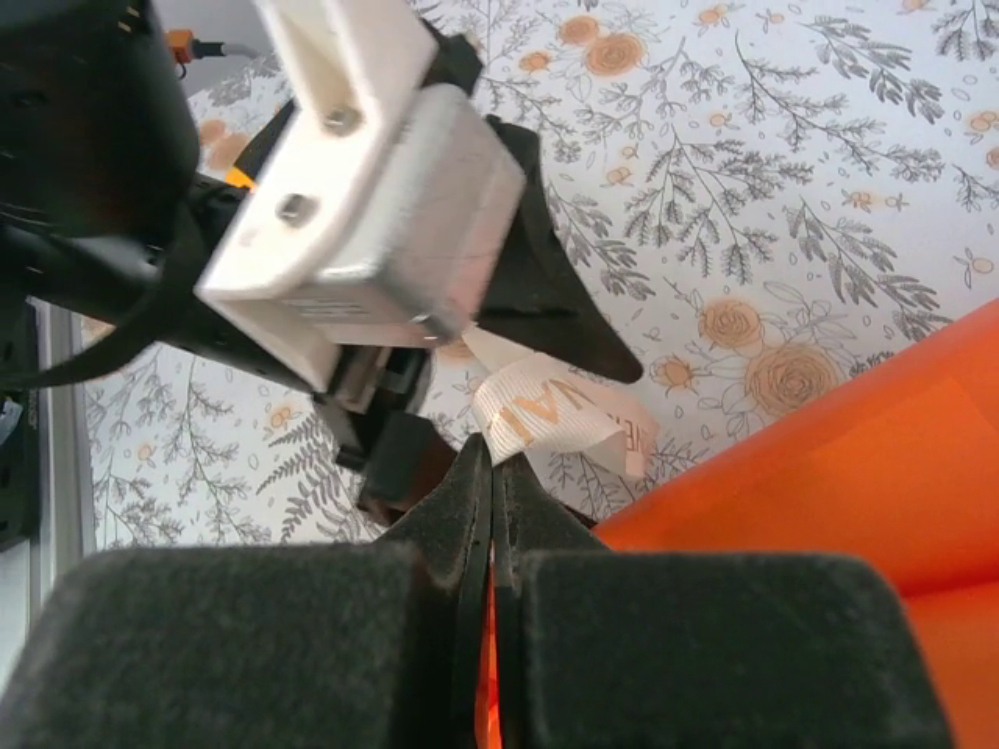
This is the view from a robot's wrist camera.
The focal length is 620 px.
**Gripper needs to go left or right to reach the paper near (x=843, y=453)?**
right

